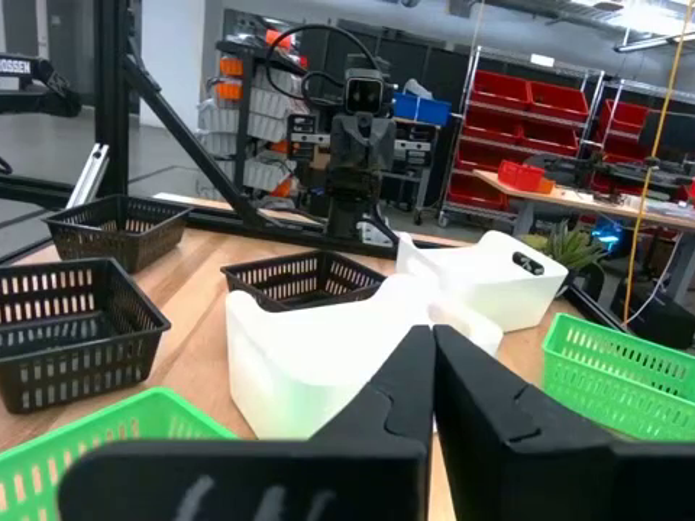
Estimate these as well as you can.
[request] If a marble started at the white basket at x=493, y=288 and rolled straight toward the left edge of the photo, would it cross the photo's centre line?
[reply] yes
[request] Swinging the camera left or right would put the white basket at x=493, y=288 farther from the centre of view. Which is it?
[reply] left
